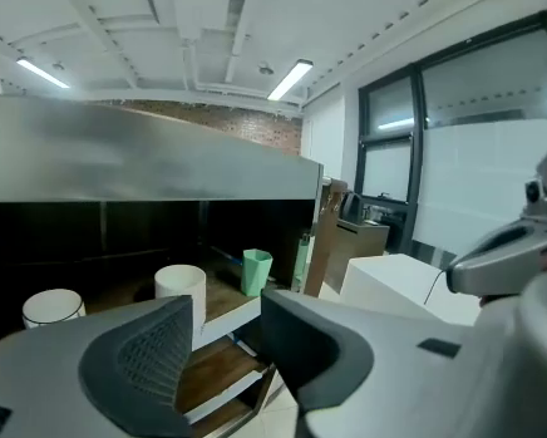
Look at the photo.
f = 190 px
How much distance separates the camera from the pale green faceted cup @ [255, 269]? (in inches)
15.6 inches.
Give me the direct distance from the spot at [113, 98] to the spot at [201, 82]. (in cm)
170.8 centimeters.
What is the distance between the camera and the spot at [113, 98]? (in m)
2.231 meters.
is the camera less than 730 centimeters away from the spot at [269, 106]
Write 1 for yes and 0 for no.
1
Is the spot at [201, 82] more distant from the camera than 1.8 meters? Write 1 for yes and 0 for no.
1
